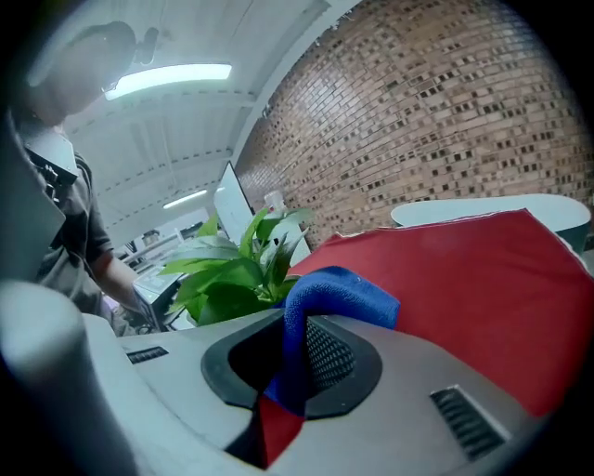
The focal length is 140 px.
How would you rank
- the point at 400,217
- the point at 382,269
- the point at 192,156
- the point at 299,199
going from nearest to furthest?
the point at 382,269 → the point at 400,217 → the point at 299,199 → the point at 192,156

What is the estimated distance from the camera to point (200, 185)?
4.206 m

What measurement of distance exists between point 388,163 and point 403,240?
1.134 meters

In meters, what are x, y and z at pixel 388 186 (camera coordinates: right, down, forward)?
(0.875, -0.488, 1.128)

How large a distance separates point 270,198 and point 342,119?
1439 millimetres

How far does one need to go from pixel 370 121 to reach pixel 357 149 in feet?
0.952

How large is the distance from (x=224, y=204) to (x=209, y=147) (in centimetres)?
194.2

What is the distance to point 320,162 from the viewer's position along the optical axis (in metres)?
1.548

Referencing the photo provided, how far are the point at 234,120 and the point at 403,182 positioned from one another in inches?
125.45

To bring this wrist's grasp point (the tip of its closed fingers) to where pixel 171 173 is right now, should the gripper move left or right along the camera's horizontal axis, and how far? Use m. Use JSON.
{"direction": "left", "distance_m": 2.969}

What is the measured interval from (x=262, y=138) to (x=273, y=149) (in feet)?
1.201

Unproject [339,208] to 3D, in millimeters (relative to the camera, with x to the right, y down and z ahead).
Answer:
(545, -366, 1654)

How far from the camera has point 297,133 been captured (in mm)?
1573

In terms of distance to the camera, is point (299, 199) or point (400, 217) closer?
point (400, 217)

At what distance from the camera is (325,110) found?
1181 mm

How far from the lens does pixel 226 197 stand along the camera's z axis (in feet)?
6.294

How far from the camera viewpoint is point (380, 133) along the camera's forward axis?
958 millimetres

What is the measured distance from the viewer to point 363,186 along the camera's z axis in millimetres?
1312

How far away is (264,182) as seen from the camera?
258.7cm

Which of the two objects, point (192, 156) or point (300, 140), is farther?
point (192, 156)

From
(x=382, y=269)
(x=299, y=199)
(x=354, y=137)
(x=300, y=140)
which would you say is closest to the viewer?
(x=382, y=269)

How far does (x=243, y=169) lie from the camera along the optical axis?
2987mm

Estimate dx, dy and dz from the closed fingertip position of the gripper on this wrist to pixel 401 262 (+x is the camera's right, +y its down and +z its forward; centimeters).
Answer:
(23.2, -0.3, 14.6)

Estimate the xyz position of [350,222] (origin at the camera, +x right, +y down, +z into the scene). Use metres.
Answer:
(0.671, -0.193, 1.621)

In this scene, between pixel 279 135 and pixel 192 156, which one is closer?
pixel 279 135

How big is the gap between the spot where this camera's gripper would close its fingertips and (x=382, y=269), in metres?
0.254
